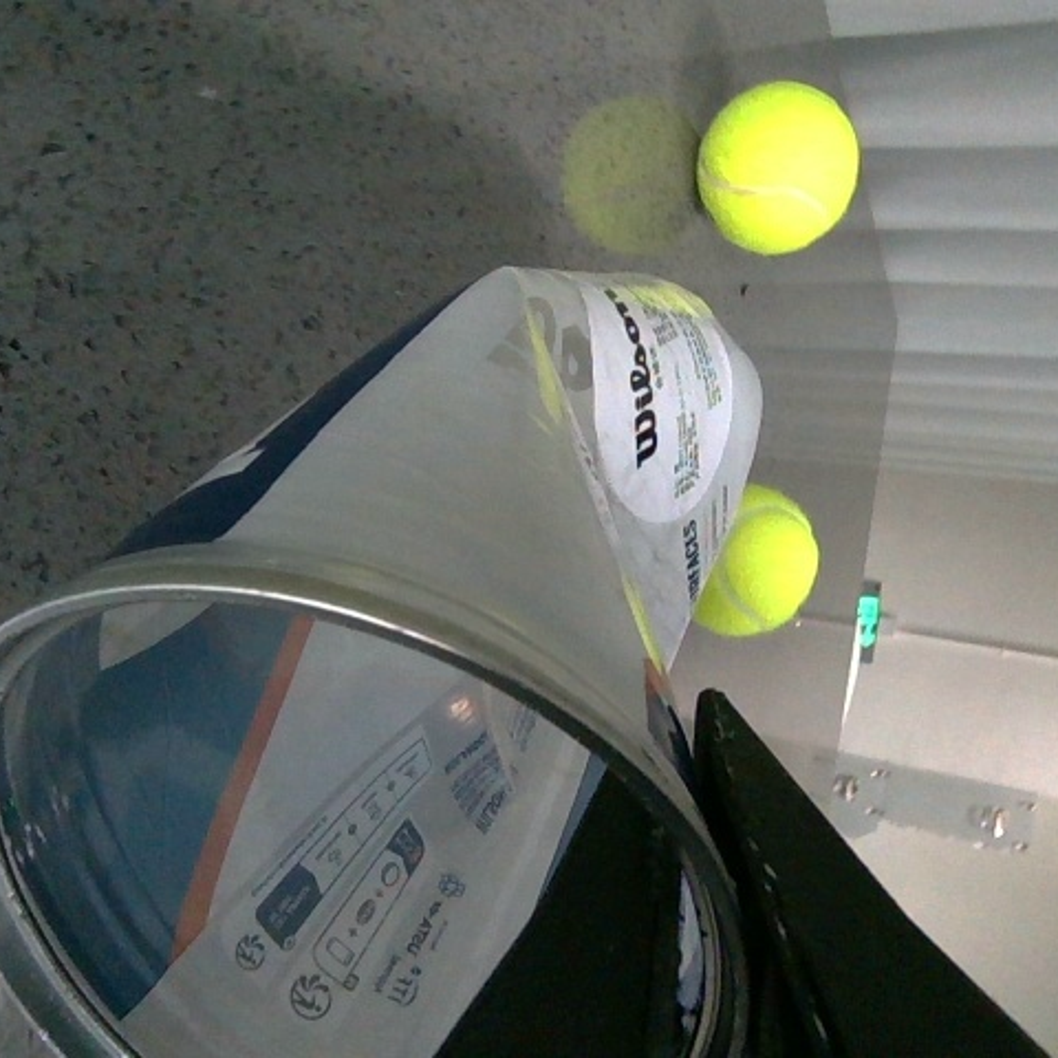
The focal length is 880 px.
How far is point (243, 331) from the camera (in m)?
0.164
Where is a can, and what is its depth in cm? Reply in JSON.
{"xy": [263, 792], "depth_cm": 11.7}
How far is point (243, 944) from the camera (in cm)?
10.9
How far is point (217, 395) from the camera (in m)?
0.160
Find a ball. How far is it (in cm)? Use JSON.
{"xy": [776, 159], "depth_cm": 34.7}
